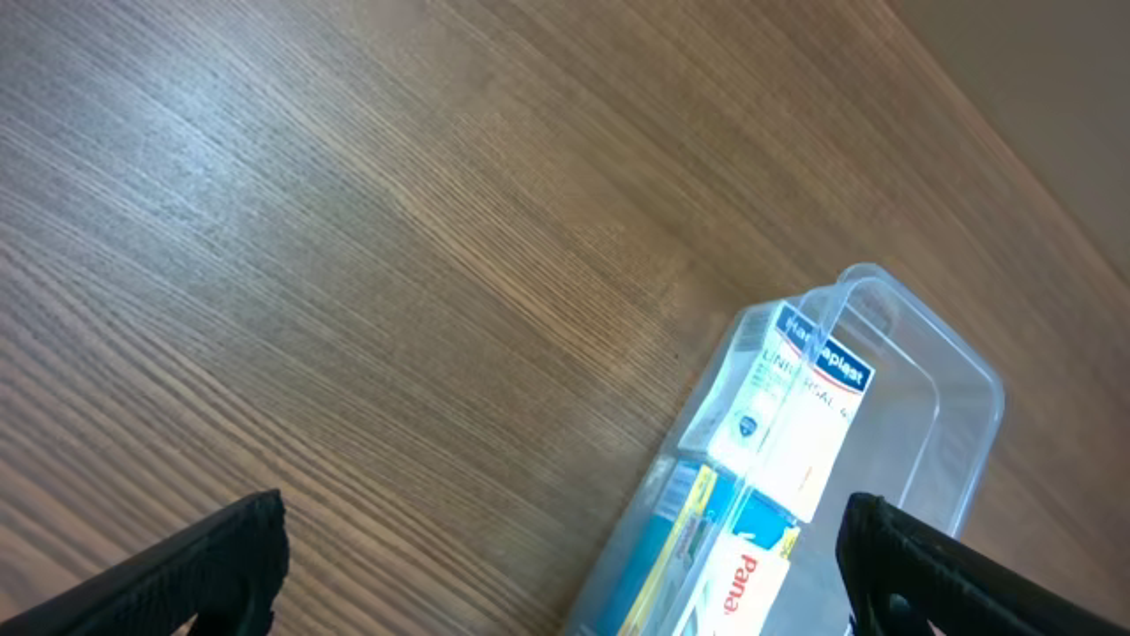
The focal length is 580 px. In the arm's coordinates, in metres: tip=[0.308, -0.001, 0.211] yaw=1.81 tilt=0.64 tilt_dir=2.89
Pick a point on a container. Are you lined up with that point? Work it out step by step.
Container: pixel (924, 421)
Where the gripper would land, going straight down: (422, 421)
Offset right in the picture ≈ 0.292 m
Offset up in the picture ≈ 0.001 m
Picture right, in the arm's axes = (cos(yaw), sin(yaw)) = (cos(1.81), sin(1.81)) = (-0.237, 0.972)
Picture up, in the arm's axes = (-sin(yaw), cos(yaw)) = (-0.972, -0.237)
Move = offset right * picture right + offset up * picture up = 0.292 * (-0.237, 0.972) + 0.001 * (-0.972, -0.237) = (-0.070, 0.284) m
Target = tip + move = (0.308, -0.001) + (-0.070, 0.284) = (0.238, 0.283) m
Length of the move = sqrt((-0.070)^2 + 0.284^2) = 0.292 m
Lined up (within 0.02 m)? 0.292 >= 0.02, so no
